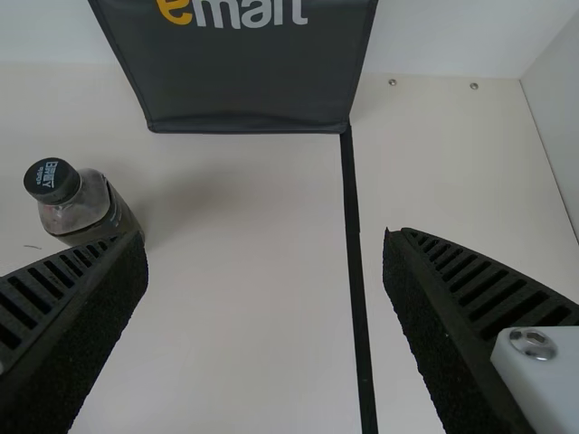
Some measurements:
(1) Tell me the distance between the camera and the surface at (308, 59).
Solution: ~41.0 cm.
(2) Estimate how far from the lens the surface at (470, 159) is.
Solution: ~53.0 cm.
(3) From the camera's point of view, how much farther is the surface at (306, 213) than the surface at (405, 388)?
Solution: ~8.6 cm.
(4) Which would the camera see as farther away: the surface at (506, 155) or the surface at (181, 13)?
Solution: The surface at (506, 155).
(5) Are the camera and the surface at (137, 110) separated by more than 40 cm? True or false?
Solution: True.
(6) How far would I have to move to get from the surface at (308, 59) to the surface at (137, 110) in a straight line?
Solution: ~28.7 cm.
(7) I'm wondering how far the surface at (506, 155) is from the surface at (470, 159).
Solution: ~6.0 cm.
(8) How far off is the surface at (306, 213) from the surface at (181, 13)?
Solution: ~26.9 cm.
